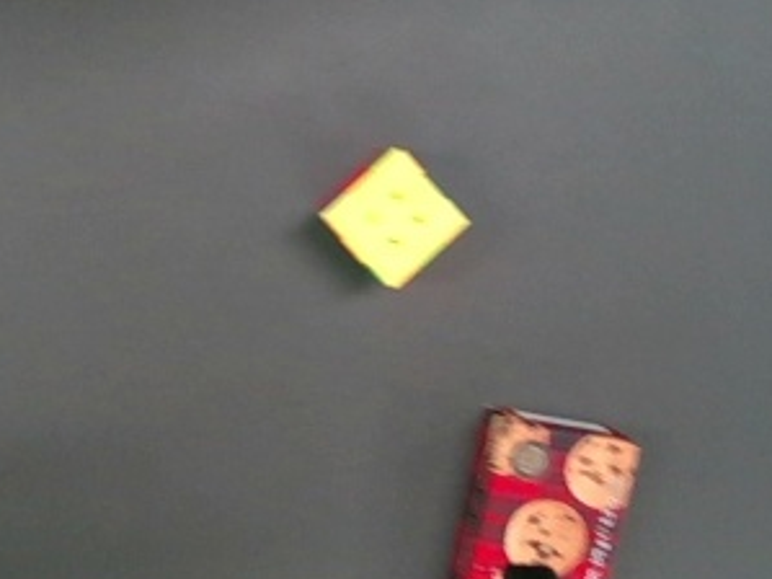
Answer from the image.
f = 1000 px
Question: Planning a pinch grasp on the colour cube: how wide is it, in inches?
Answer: Close to 2.4 in.

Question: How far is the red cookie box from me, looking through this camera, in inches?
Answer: Maybe 23.2 in.

